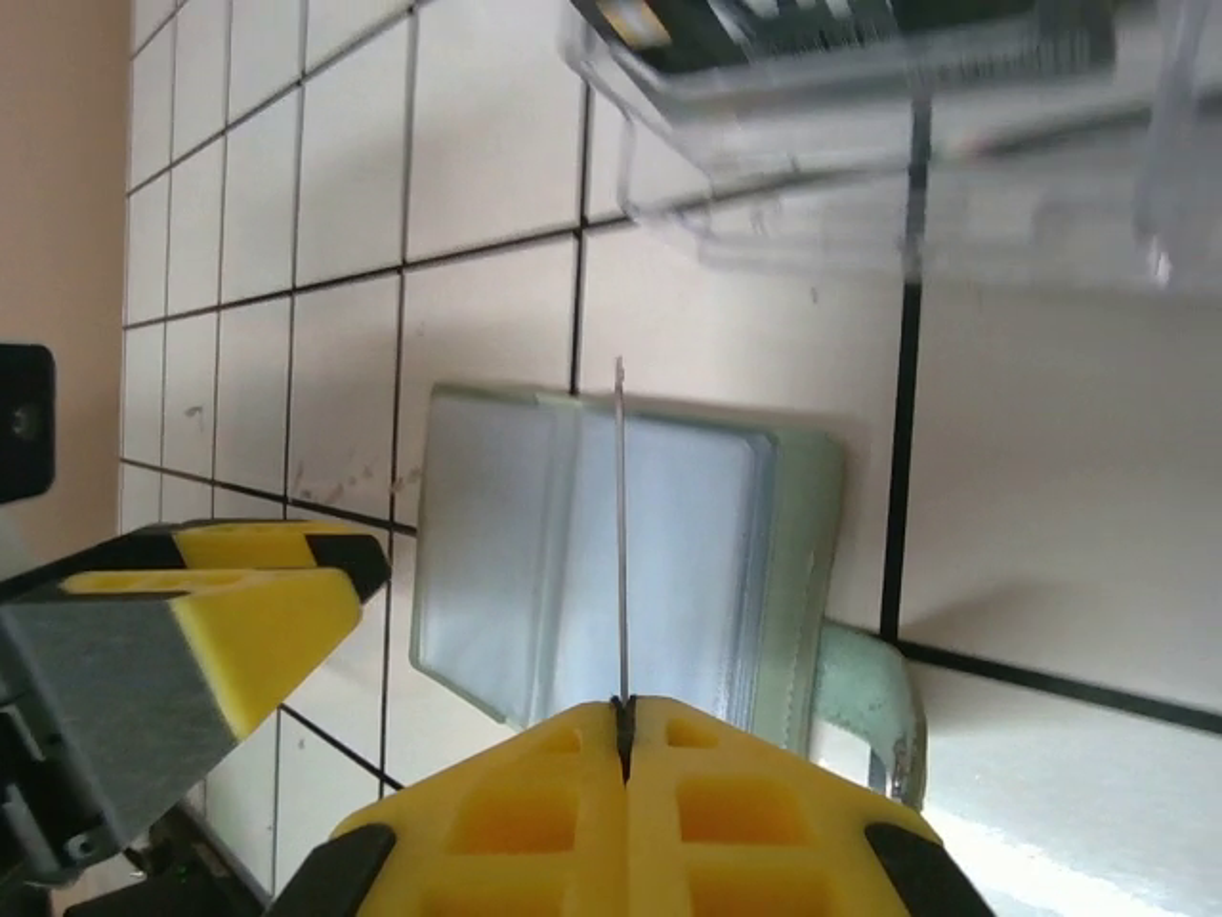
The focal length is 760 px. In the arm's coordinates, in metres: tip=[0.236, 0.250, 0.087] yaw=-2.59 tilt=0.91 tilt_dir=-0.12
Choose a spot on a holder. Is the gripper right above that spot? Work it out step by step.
Holder: at (571, 575)
Going straight down, the gripper lands at: (922, 647)
Error right in the image ~ -0.093 m
Error up in the image ~ 0.010 m
Image right, in the arm's axes = (cos(yaw), sin(yaw)) = (cos(-2.59), sin(-2.59)) = (-0.852, -0.524)
Image up, in the arm's axes = (-sin(yaw), cos(yaw)) = (0.524, -0.852)
Move = error right * image right + error up * image up = -0.093 * (-0.852, -0.524) + 0.010 * (0.524, -0.852) = (0.084, 0.040) m
Target = tip + move = (0.236, 0.250) + (0.084, 0.040) = (0.320, 0.290) m
Length of the move = sqrt(0.084**2 + 0.040**2) = 0.093 m
Lined up (within 0.02 m)? 0.093 >= 0.02, so no
